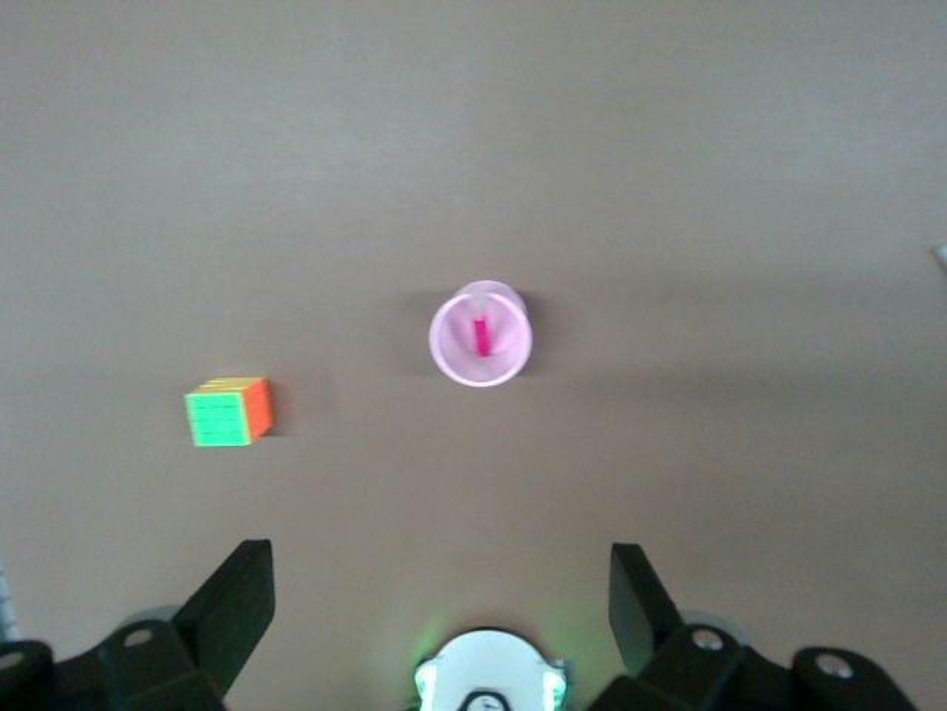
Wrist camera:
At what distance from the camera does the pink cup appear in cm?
About 57.2 cm

